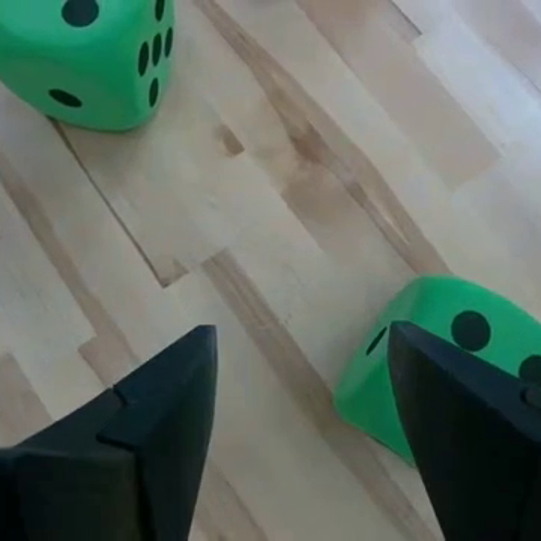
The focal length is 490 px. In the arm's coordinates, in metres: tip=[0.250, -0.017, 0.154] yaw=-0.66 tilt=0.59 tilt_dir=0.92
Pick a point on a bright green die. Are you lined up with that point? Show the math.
Bright green die: pixel (77, 53)
Spot straight below the gripper: (286, 369)
Offset right in the picture ~ -0.099 m
Offset up in the picture ~ 0.140 m
Picture right, in the arm's axes = (cos(yaw), sin(yaw)) = (cos(-0.66), sin(-0.66)) = (0.790, -0.613)
Picture up, in the arm's axes = (-sin(yaw), cos(yaw)) = (0.613, 0.790)
Move = offset right * picture right + offset up * picture up = -0.099 * (0.790, -0.613) + 0.140 * (0.613, 0.790) = (0.008, 0.171) m
Goal = tip + move = (0.250, -0.017) + (0.008, 0.171) = (0.258, 0.154) m
Distance to move = sqrt(0.008**2 + 0.171**2) = 0.171 m
Lined up (within 0.02 m)? 0.171 >= 0.02, so no
